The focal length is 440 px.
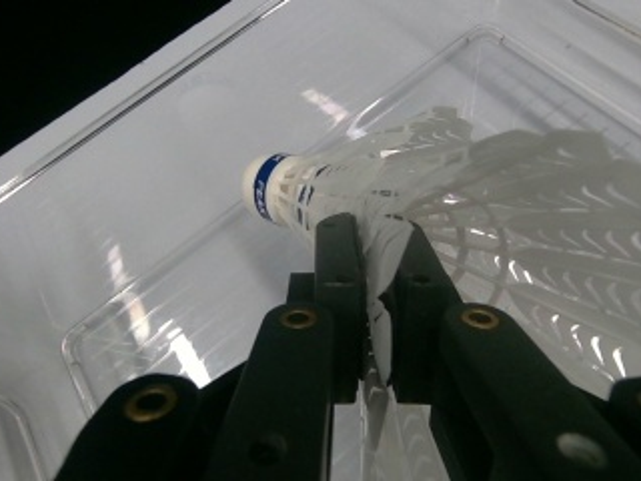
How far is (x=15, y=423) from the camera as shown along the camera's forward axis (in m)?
0.190

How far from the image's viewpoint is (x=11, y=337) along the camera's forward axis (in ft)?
0.678

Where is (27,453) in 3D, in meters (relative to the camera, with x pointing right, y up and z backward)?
(-0.123, -0.089, -0.184)

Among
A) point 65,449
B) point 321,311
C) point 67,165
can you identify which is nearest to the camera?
point 321,311

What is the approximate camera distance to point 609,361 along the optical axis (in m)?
0.141

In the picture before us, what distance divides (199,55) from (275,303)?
16.2cm

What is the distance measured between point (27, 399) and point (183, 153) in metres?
0.134

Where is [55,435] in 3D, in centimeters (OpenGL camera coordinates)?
(-11.1, -8.2, -18.4)

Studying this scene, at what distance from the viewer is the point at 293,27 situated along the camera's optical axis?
24.7cm

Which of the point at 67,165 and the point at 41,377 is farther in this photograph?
the point at 67,165

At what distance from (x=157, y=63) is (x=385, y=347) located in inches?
9.68

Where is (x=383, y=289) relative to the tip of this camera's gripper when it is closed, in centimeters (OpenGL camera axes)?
(0.1, -0.3, 2.4)

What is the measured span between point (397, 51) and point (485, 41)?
44 mm

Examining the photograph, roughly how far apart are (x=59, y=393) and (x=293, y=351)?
17.4 cm

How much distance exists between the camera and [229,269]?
194 mm

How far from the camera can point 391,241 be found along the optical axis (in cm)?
9.6

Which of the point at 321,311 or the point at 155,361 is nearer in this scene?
the point at 321,311

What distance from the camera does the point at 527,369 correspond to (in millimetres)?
59

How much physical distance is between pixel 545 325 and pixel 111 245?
194 millimetres

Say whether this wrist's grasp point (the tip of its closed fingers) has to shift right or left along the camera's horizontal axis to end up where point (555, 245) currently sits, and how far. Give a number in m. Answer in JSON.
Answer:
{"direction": "right", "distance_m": 0.072}

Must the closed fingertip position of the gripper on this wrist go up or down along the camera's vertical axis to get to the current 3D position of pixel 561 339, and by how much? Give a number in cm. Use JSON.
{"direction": "down", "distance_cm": 2.7}

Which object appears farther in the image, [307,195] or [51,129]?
[51,129]

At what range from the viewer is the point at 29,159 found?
25.4 cm

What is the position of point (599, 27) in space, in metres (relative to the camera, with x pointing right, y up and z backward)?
(0.134, 0.102, -0.204)

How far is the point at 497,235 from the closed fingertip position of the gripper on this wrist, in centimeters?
6.4

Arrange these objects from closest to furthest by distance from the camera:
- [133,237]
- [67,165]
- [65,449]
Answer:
[65,449]
[133,237]
[67,165]

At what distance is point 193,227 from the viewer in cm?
20.9
